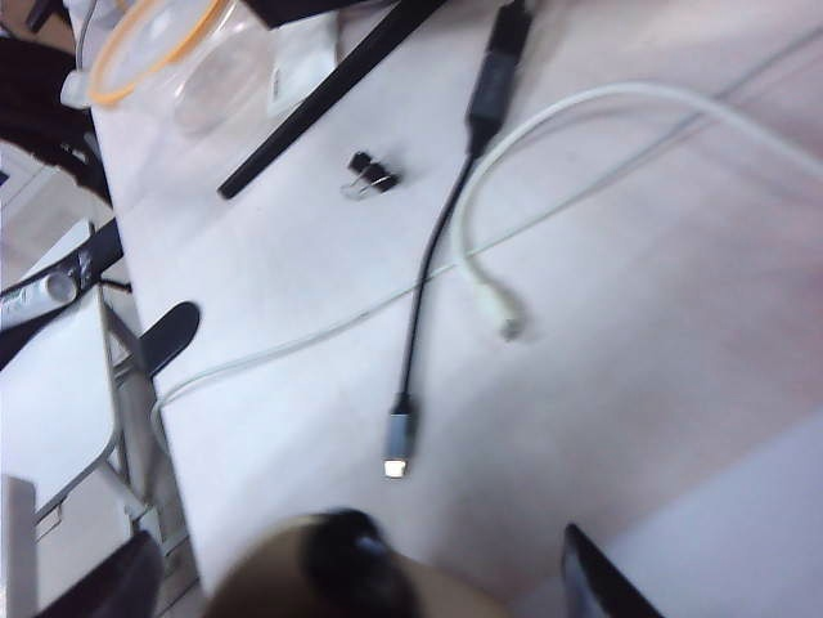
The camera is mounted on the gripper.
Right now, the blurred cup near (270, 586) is 83 millimetres from the gripper tips.
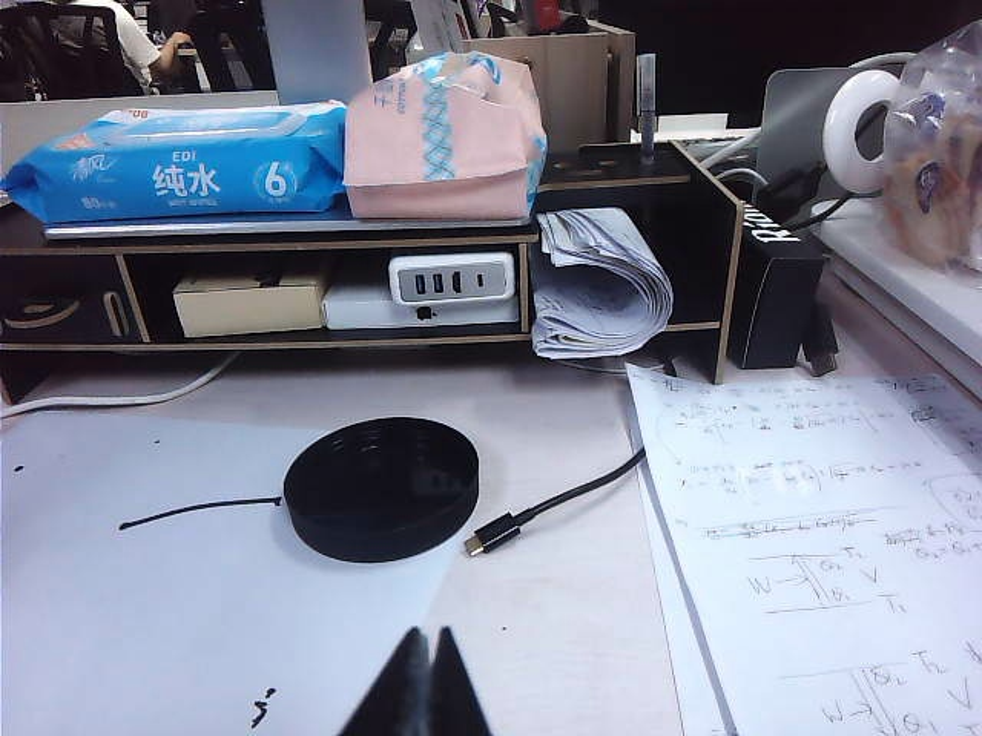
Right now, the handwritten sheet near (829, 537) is 290 millimetres from the gripper tips.
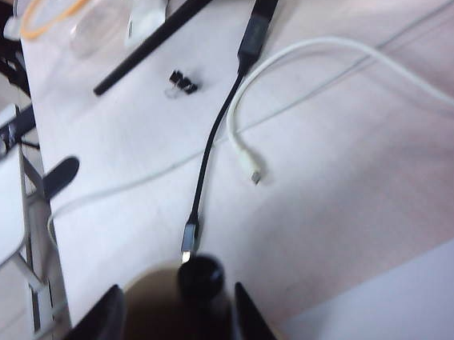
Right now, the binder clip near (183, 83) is 281 millimetres from the gripper tips.
